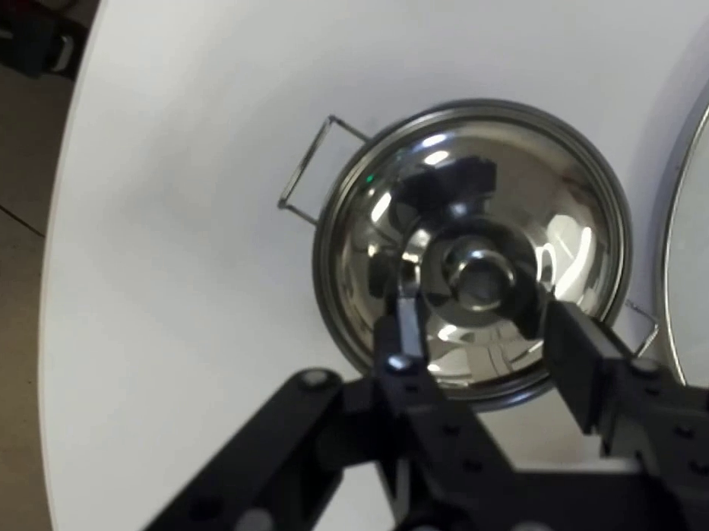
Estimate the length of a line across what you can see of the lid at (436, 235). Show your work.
Actual size ≈ 10.3 cm
Edge pixels: (326, 202), (623, 291)
Size in the image = √((623 - 326)² + (291 - 202)²) = 310 px
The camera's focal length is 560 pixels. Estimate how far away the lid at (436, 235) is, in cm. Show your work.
Depth = focal length · actual size / size in the image = 560 · 10.3 / 310 = 18.6 cm
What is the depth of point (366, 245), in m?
0.18
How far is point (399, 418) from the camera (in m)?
0.11
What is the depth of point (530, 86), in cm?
20.0
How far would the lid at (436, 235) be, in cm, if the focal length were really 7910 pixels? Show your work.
Depth = focal length · actual size / size in the image = 7910 · 10.3 / 310 = 262.8 cm
